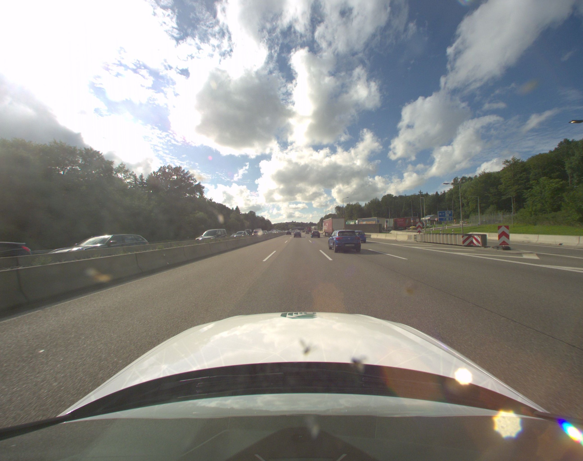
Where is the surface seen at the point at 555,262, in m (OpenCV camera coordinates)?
(10.66, 1.33, 8.94)

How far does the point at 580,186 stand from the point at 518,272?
161 feet

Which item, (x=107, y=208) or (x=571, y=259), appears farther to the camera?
(x=107, y=208)

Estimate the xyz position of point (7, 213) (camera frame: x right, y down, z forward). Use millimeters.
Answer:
(-39661, -2080, 30037)

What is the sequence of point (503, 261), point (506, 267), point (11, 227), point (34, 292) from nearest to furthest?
point (34, 292) → point (506, 267) → point (503, 261) → point (11, 227)

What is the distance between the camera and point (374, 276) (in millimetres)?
7059

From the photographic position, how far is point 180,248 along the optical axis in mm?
11621

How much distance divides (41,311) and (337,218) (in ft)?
129

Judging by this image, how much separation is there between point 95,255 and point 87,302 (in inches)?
163

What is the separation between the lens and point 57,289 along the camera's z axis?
5.56 m

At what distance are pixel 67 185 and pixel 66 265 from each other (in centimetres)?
5186

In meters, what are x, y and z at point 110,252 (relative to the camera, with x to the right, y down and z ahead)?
(-7.47, 0.94, 8.79)

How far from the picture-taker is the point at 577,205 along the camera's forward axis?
95.6 ft

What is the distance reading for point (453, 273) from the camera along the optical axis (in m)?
7.26

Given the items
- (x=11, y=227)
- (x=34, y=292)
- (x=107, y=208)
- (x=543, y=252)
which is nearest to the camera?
(x=34, y=292)

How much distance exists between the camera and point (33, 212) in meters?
34.1

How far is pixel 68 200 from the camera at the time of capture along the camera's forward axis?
120 feet

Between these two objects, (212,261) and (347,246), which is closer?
(212,261)

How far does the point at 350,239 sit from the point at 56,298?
39.9 ft

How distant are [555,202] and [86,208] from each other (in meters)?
86.6

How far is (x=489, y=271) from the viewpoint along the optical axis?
7.60 metres

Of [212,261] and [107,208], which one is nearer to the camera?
[212,261]

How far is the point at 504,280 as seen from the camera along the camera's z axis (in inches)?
239
